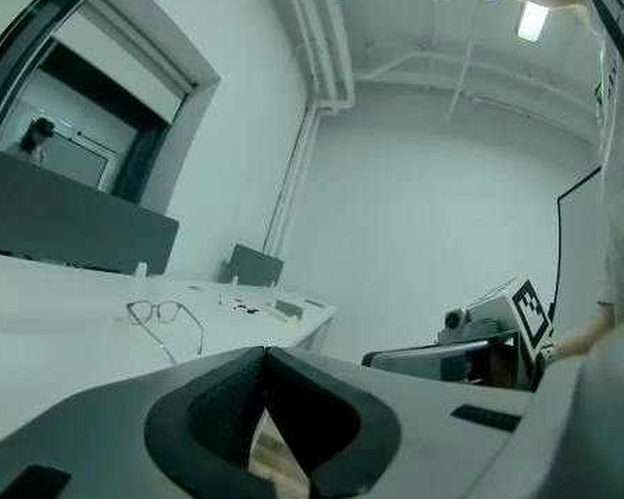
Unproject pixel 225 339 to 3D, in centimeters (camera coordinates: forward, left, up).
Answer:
(46.6, 20.6, -22.8)

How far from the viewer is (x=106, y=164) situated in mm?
773

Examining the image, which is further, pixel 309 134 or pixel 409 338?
pixel 309 134

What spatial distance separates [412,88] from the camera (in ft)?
7.229

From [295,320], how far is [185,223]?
69.9 cm

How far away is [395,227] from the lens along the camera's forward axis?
1.988 metres

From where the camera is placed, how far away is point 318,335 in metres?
1.931

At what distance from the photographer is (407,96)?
2.190m

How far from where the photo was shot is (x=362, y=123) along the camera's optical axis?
2217 millimetres

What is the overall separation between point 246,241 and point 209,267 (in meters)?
0.426

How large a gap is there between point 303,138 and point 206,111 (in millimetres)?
1326

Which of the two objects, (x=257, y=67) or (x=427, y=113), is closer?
(x=257, y=67)

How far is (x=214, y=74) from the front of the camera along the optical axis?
817 mm

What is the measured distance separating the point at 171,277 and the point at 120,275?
340 mm

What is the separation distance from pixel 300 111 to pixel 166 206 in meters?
1.791

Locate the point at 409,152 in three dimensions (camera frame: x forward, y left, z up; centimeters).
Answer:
(207.5, -104.9, 99.9)

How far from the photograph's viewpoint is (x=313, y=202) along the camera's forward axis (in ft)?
7.045

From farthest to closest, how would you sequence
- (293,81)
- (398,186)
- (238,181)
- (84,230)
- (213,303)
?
(398,186)
(293,81)
(238,181)
(213,303)
(84,230)

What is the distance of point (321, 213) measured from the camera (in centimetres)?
211.7

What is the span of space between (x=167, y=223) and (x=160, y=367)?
0.642m

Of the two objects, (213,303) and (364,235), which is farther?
(364,235)

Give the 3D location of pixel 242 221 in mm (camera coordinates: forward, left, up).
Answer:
(1413, 485, 199)

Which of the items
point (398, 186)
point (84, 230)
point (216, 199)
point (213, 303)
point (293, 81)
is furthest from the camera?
point (398, 186)
